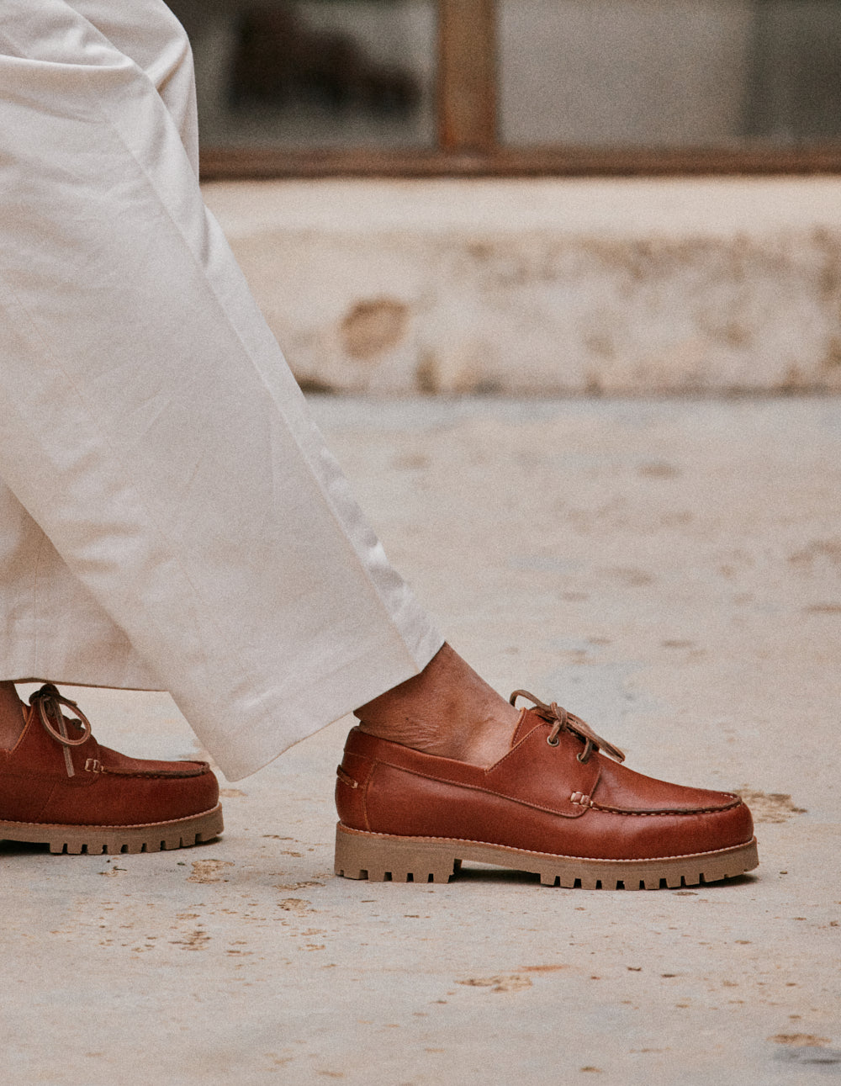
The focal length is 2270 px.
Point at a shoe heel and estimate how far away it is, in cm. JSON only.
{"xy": [392, 857], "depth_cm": 160.4}
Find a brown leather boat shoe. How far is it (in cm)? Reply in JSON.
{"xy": [534, 814], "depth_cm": 159.6}
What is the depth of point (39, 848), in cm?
168.5
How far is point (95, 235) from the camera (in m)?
1.51
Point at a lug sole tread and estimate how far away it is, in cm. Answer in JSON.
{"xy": [544, 865], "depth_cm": 159.2}
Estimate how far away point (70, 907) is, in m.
1.54
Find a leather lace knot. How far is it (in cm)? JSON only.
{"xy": [568, 726], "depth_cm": 161.9}
